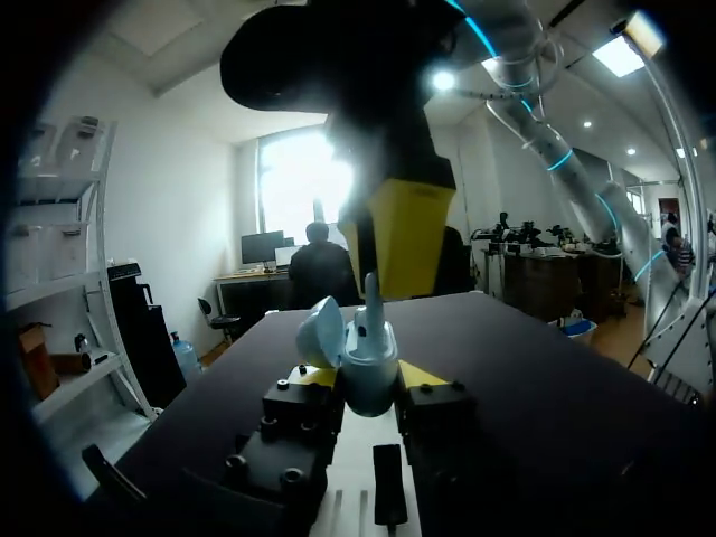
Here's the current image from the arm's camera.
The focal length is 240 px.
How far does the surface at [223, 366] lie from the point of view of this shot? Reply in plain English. The surface at [223, 366] is at a depth of 35 centimetres.
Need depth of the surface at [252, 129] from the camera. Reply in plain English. The surface at [252, 129] has a depth from the camera of 234 centimetres.
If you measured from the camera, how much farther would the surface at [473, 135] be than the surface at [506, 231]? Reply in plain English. The depth of the surface at [473, 135] exceeds that of the surface at [506, 231] by 76 centimetres.
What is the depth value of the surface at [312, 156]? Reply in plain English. Relative to the camera, the surface at [312, 156] sits at a depth of 271 centimetres.
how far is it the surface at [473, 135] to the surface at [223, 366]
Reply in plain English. The estimated distance from the surface at [223, 366] to the surface at [473, 135] is 335 centimetres.
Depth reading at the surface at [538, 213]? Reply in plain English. Judging by eye, the surface at [538, 213] is 239 centimetres from the camera.
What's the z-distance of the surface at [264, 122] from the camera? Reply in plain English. The picture puts the surface at [264, 122] at a depth of 226 centimetres.
